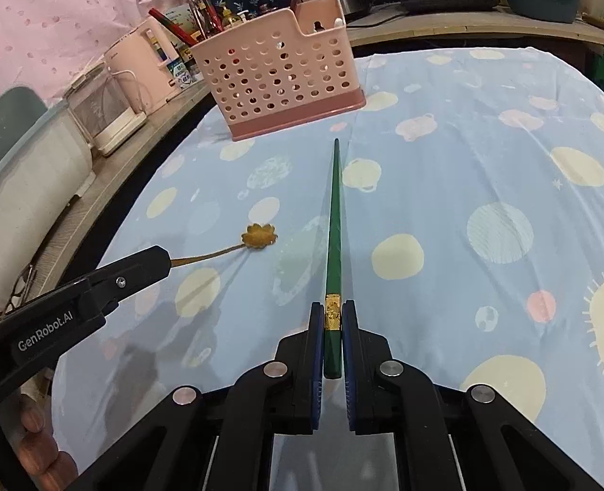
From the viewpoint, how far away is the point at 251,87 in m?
0.318

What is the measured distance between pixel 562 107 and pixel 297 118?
0.324 meters

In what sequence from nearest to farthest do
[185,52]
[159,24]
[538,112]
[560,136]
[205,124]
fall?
[560,136] → [538,112] → [205,124] → [159,24] → [185,52]

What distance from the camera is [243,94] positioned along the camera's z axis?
0.327 meters

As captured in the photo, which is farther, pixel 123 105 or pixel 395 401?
pixel 123 105

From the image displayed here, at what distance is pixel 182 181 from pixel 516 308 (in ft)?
1.234

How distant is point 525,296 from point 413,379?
0.111 metres

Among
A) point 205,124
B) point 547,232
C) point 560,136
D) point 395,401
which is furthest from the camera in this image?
point 205,124

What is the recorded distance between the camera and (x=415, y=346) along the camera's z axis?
0.140 m

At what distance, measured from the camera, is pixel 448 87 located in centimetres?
29.0

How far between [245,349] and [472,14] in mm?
847

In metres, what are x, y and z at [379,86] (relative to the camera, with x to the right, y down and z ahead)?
(0.100, -0.215, 0.347)

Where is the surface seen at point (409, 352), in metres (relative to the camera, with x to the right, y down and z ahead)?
(0.055, 0.056, 0.139)

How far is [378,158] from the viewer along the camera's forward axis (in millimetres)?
243

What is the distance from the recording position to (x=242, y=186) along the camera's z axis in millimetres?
295

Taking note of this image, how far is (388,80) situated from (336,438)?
1.345 feet

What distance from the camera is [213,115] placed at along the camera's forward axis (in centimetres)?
48.6

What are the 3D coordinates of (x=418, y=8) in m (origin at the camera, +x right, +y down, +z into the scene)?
(0.289, -0.634, 0.552)

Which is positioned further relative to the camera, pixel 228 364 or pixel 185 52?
pixel 185 52

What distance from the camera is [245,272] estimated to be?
0.221 metres

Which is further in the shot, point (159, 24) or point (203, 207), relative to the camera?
point (159, 24)

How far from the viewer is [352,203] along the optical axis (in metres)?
0.221

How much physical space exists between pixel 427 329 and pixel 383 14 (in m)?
0.922
